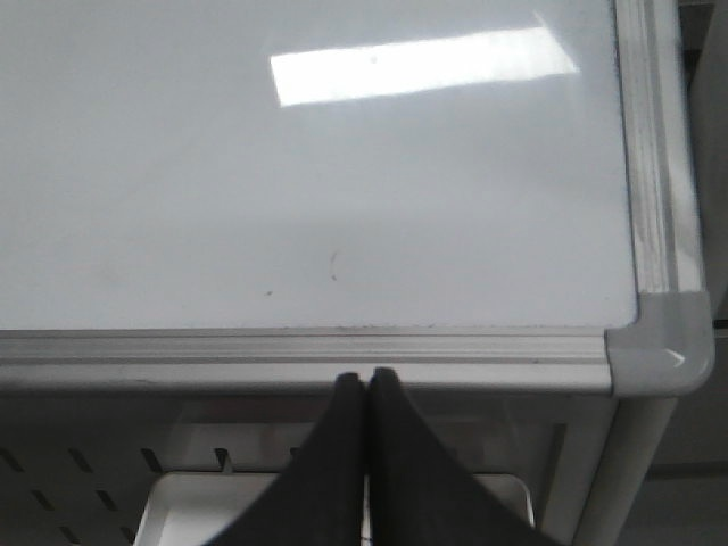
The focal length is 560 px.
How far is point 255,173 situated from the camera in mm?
196

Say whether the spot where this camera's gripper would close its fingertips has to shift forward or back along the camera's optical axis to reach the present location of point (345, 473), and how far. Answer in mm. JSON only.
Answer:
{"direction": "back", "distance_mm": 41}

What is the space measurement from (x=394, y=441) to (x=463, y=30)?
6.35 inches

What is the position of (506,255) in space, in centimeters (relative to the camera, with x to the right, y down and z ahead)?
(4.6, -0.2, 18.4)

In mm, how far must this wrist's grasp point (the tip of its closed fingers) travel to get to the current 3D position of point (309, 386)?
64

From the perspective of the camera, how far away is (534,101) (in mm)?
193

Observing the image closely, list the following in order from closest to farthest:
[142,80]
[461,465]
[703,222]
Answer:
[461,465] → [703,222] → [142,80]

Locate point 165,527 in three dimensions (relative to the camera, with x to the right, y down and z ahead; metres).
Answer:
(-0.107, 0.140, 0.296)

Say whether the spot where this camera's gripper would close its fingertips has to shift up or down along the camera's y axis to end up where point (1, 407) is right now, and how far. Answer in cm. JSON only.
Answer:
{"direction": "down", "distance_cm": 2.0}

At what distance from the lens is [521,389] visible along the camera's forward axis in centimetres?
17.2

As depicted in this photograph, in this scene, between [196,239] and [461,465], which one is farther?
[196,239]

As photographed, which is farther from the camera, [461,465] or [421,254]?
[421,254]

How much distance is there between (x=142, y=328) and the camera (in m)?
0.187

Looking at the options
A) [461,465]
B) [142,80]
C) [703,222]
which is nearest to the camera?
[461,465]

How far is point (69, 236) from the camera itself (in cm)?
19.7

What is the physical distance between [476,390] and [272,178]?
3.90 inches

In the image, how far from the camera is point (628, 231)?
182 mm

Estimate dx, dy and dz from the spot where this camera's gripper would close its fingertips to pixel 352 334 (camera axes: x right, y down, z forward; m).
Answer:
(-0.006, -0.008, 0.064)

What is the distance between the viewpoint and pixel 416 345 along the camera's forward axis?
178 mm

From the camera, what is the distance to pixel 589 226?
0.602 ft

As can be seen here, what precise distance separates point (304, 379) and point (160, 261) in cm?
6.6

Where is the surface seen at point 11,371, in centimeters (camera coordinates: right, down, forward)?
(-11.7, 3.6, 18.4)

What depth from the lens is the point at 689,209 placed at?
0.179m

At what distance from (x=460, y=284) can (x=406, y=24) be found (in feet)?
0.315

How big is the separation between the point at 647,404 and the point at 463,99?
0.384ft
